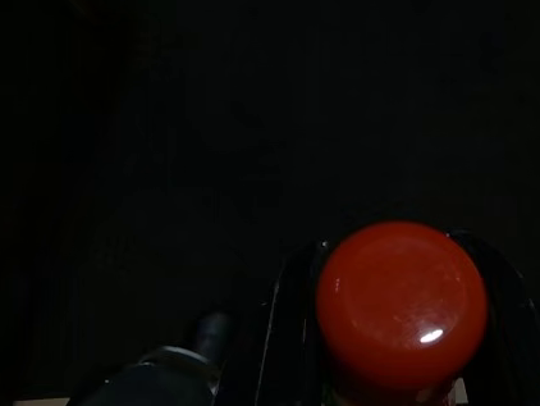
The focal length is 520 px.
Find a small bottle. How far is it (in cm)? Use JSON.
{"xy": [401, 302], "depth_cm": 7.1}
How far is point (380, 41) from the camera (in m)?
0.676
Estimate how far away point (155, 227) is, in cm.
63.4
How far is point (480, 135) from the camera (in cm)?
66.3
